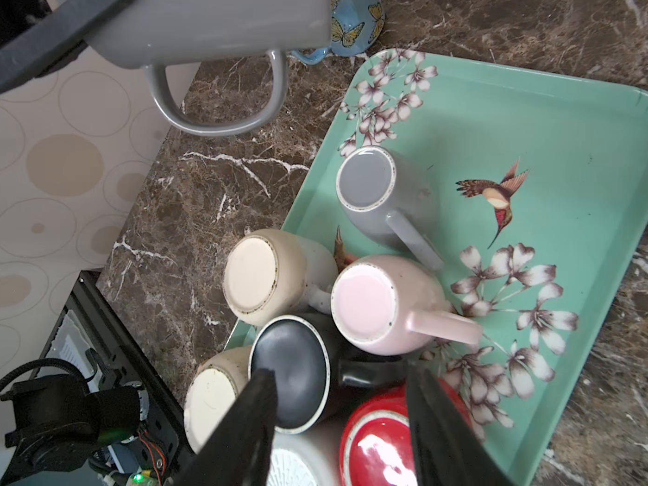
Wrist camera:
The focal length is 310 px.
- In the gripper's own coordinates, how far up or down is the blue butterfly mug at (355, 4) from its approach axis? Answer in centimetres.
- Up by 12.1 cm.
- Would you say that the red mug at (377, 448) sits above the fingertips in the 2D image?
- No.
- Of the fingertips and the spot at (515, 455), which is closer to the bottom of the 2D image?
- The spot at (515, 455).
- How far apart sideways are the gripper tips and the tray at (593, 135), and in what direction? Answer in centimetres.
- Right by 21.9 cm.
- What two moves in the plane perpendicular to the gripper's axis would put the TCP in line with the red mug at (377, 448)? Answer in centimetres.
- Right by 2.4 cm, down by 14.2 cm.
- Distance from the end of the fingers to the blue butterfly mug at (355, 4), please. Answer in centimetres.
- 37.0 cm.
